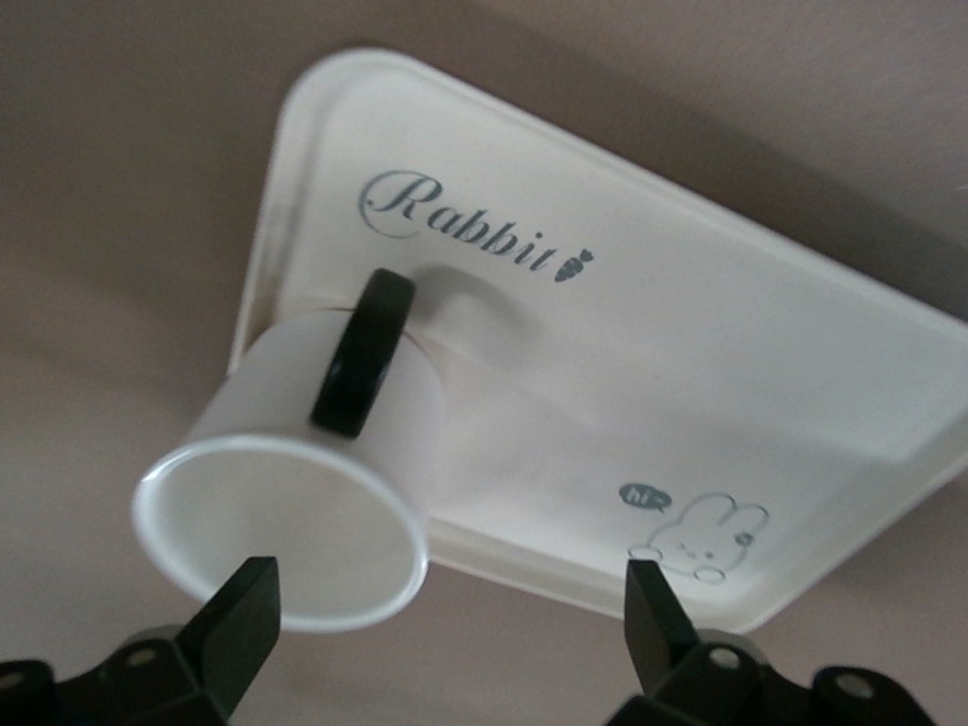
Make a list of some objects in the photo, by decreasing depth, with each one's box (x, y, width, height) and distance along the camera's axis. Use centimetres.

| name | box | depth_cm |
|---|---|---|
| white rectangular tray | [231, 50, 737, 581] | 24.5 |
| white mug | [133, 271, 312, 361] | 16.9 |

